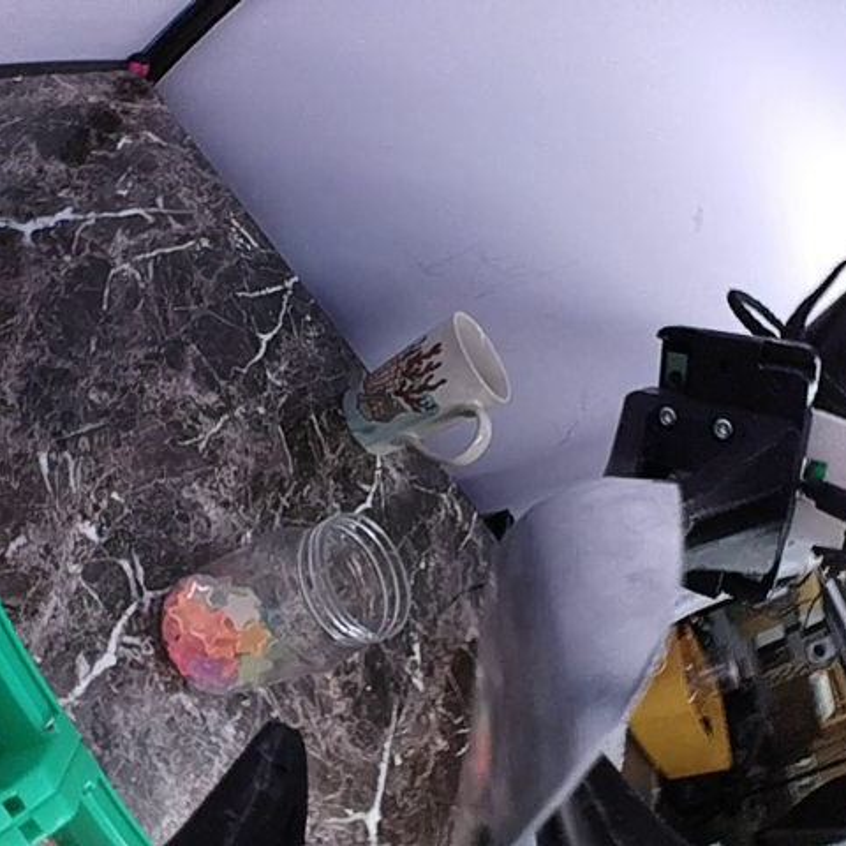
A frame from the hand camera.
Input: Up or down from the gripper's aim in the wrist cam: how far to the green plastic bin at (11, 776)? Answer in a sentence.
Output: Nudge it 8.3 cm down.
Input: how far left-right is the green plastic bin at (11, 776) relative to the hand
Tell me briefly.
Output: Around 13.7 cm left.
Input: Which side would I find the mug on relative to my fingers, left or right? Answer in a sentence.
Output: I'm going with right.
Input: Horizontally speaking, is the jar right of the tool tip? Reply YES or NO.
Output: NO
